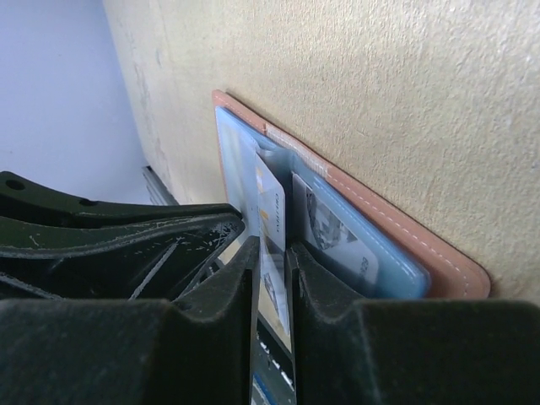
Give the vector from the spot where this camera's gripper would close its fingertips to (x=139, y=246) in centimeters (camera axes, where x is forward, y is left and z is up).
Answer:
(1.3, 6.6, -0.4)

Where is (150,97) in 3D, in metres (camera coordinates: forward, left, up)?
(0.397, 0.151, 0.132)

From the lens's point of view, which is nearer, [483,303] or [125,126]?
[483,303]

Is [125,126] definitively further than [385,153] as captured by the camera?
Yes

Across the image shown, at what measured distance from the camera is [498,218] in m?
0.069

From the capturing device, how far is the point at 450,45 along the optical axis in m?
0.068

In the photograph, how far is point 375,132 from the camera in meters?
0.093

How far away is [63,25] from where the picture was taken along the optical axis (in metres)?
0.538

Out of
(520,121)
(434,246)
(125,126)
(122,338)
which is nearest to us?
(122,338)

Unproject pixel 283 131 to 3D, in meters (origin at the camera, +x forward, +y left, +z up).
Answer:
(0.137, -0.003, 0.031)

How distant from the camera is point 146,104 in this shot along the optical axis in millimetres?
438

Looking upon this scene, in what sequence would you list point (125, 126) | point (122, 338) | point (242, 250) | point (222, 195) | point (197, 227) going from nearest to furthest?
point (122, 338) < point (242, 250) < point (197, 227) < point (222, 195) < point (125, 126)

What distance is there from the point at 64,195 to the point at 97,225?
26 millimetres

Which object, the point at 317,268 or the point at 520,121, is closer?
the point at 520,121

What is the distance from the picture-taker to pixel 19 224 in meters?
0.142

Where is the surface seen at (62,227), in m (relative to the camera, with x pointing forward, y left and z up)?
(0.163, 0.106, -0.010)

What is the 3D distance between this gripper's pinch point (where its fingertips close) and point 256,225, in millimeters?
22

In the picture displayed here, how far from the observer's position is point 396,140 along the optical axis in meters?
0.087

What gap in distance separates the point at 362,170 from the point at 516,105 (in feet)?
0.153

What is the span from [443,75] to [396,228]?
42 mm

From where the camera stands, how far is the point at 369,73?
89 mm

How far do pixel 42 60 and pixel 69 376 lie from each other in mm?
678

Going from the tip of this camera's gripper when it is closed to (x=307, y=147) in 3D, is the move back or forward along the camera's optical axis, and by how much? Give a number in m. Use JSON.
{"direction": "back", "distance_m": 0.025}

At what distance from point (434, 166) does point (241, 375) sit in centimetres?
6.4

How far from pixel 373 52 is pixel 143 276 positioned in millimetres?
148

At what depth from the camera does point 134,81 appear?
0.469m

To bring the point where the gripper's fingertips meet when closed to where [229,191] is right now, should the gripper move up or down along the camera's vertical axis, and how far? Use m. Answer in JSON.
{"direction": "up", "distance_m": 0.025}
